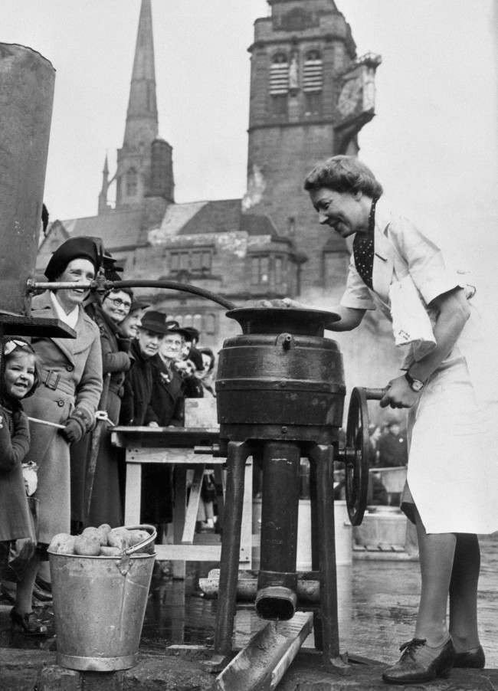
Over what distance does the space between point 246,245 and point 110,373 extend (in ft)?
120

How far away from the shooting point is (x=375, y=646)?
402 centimetres

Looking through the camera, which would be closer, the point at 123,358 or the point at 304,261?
the point at 123,358

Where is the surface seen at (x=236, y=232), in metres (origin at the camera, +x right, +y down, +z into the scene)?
(-0.61, -5.43, 42.59)

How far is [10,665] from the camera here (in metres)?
3.03

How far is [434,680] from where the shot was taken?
291 cm

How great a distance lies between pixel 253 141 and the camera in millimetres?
44344

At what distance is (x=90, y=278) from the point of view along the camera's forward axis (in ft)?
15.4

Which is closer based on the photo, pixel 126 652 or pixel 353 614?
pixel 126 652

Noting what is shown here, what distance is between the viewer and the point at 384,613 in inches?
202

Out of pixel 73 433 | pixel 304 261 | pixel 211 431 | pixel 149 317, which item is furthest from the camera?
pixel 304 261

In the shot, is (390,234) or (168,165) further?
(168,165)

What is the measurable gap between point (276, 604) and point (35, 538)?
1.55 meters

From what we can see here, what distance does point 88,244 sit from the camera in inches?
186

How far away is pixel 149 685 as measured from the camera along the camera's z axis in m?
2.96

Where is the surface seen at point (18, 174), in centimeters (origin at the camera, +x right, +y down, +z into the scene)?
(-90, -67, 345)

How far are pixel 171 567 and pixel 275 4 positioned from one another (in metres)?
43.2

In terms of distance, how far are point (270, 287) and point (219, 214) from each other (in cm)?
528

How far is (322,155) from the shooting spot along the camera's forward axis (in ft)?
142

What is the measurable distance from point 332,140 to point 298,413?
41740 millimetres

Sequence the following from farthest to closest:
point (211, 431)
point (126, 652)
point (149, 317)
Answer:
point (149, 317) → point (211, 431) → point (126, 652)

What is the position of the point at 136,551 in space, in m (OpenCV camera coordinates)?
(-0.39, 0.71, 3.05)

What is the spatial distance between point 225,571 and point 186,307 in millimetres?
37118
